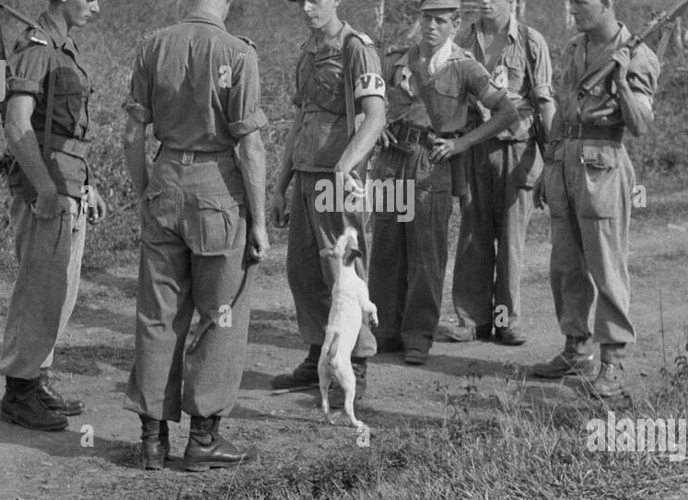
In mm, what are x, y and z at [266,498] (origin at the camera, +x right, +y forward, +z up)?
(-321, 5541, -1032)

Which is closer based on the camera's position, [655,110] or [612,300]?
[612,300]

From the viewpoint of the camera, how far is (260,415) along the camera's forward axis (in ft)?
22.5

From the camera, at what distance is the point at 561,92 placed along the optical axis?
297 inches

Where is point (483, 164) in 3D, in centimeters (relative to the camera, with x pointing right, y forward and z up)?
(88, 837, 54)

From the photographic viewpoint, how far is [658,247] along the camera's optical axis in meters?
11.3

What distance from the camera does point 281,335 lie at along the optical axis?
8582mm

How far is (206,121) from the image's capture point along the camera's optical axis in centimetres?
579

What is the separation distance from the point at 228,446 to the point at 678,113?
11254 millimetres

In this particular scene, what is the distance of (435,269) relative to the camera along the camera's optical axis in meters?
7.99

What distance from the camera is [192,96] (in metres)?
5.80

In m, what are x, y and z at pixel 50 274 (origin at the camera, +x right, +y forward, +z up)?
(-1.43, 6.51, -0.12)

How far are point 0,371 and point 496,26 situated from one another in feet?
12.0

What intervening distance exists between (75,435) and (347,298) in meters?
1.47

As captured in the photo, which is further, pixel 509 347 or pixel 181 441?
pixel 509 347

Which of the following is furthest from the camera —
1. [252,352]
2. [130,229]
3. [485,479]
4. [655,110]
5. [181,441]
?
[655,110]

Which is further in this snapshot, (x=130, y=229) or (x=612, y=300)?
(x=130, y=229)

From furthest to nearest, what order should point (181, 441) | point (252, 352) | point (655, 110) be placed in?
point (655, 110) → point (252, 352) → point (181, 441)

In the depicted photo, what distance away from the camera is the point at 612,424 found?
602 cm

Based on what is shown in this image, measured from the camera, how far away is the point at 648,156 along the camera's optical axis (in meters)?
14.7

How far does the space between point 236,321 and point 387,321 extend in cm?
238

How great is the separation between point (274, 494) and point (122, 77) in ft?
27.8

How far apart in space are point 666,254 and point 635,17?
1198cm
